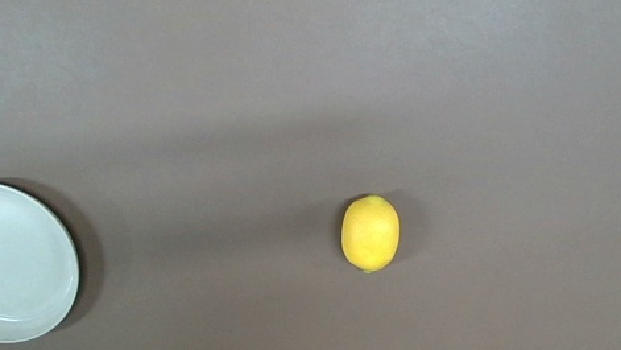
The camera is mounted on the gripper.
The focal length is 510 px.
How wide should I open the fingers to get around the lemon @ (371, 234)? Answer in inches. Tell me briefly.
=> roughly 2.6 inches
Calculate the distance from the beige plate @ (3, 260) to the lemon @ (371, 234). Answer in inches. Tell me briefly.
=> Best guess: 17.7 inches.
